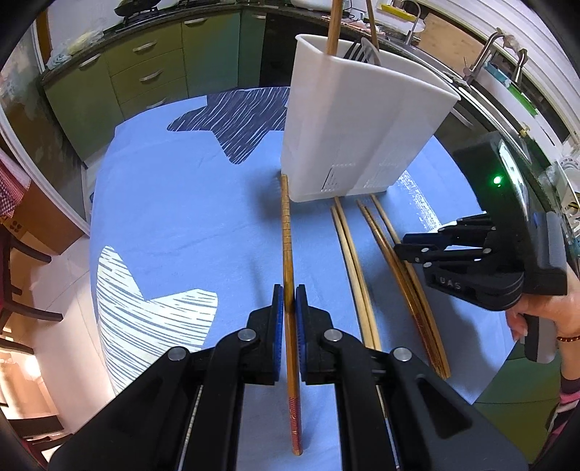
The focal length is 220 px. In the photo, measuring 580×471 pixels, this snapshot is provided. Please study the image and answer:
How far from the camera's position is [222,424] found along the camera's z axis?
0.132 feet

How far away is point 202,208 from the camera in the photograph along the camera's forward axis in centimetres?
21.8

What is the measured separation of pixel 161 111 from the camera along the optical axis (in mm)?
285

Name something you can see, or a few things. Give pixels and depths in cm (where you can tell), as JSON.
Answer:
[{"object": "wooden handle", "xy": [334, 25]}, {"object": "dark brown chopstick", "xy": [286, 232]}, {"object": "metal utensil", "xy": [364, 52], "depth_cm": 13.1}]

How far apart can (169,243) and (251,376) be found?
0.565 ft

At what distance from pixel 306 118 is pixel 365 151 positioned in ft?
0.213

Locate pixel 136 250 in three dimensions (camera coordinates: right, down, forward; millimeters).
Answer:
(-154, 14, 188)

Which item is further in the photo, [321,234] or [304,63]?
[321,234]

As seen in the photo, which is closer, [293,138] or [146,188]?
[293,138]

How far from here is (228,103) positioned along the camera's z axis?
0.306m

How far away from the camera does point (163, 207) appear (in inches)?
8.39

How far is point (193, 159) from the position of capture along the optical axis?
0.245m

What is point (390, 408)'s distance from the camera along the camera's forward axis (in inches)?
2.09

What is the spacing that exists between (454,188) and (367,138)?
0.266 m

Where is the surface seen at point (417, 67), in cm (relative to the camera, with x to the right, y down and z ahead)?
(12.8, -16.8, 14.4)

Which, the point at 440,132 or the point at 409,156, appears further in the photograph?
the point at 440,132

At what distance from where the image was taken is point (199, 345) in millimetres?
162

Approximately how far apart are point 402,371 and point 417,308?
17.7 centimetres
